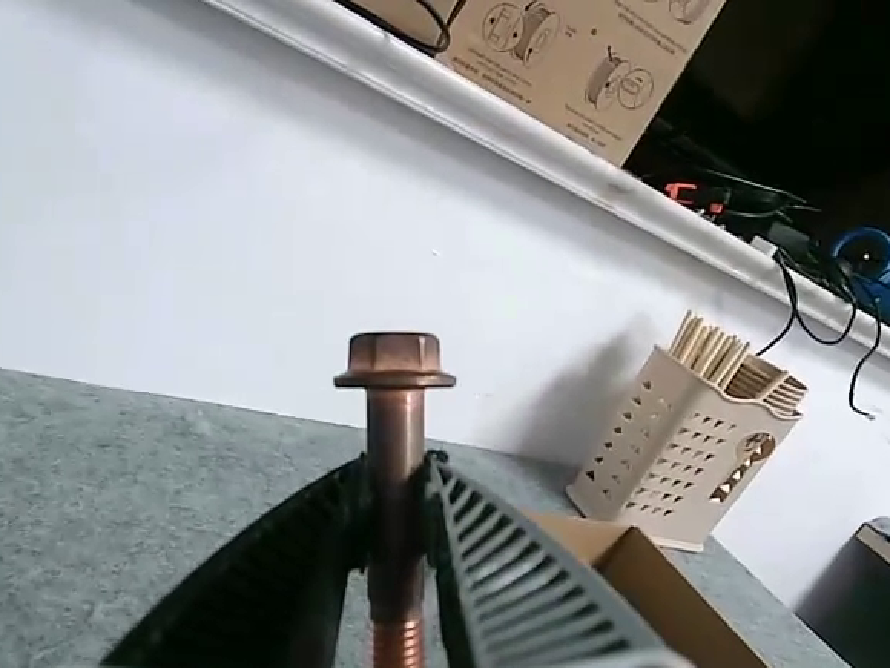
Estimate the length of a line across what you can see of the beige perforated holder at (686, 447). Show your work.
Actual size ≈ 14.4 cm
Edges: (614, 414), (739, 494)
Size in pixels = √((739 − 614)² + (494 − 414)²) = 148 px
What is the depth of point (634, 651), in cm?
7.5
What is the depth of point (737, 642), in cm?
43.6
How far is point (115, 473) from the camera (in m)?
0.379
